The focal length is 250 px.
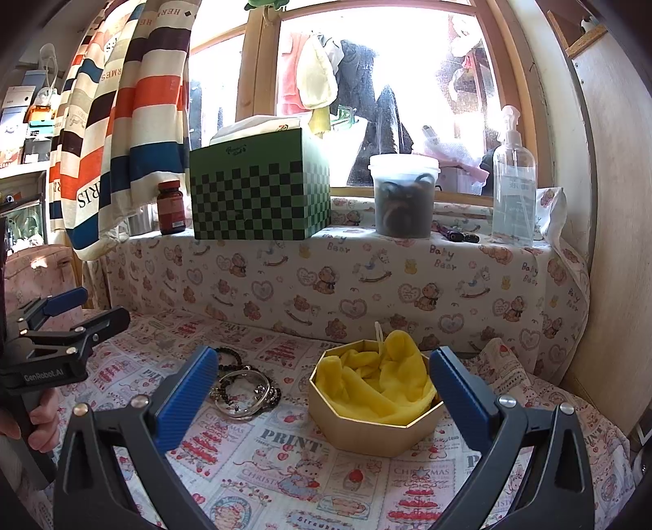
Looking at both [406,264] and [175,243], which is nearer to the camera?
[406,264]

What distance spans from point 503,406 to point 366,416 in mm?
146

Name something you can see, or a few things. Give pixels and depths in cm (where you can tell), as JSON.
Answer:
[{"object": "gold box", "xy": [367, 428], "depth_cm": 15.1}, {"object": "clear pump bottle", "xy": [514, 184]}, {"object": "lidded tub", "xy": [404, 196], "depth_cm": 28.1}]

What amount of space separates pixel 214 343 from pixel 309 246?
0.616 ft

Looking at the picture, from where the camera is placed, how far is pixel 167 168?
1.210 ft

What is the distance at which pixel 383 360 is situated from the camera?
9.73 inches

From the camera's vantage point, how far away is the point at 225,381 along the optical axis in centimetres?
24.2

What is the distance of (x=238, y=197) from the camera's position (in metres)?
0.286

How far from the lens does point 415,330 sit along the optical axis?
0.306 meters

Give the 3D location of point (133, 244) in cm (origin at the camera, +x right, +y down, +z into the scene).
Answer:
(-39.7, -6.4, 40.6)

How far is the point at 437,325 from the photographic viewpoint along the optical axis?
0.968ft

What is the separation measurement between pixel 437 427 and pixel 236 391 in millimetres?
202

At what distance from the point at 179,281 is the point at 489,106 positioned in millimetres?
1151

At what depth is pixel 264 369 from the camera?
0.890 ft

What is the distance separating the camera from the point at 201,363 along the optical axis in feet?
0.287

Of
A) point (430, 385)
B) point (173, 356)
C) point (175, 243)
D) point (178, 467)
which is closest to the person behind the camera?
point (178, 467)

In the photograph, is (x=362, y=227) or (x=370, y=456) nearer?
(x=370, y=456)

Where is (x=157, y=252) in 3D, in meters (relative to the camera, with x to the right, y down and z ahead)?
(-0.311, -0.044, 0.388)
